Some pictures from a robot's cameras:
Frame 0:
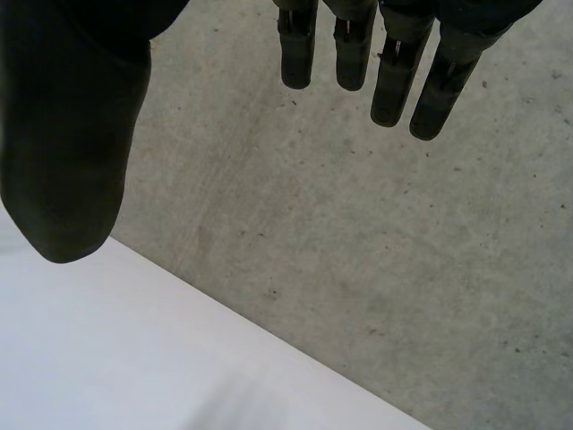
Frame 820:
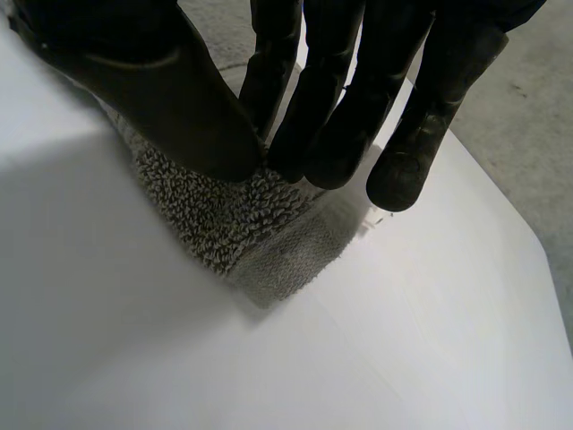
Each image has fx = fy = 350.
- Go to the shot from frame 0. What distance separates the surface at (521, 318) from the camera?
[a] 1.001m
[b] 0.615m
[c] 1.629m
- [b] 0.615m
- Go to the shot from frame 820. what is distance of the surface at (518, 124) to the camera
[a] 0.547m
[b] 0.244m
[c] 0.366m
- [a] 0.547m
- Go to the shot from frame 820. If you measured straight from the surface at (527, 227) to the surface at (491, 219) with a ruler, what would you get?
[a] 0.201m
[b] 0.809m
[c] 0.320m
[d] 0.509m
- [a] 0.201m
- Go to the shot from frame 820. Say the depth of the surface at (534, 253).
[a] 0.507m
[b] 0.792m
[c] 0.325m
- [a] 0.507m
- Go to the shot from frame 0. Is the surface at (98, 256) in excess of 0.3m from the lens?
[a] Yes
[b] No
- [a] Yes
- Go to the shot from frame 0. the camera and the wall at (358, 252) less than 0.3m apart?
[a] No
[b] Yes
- [a] No
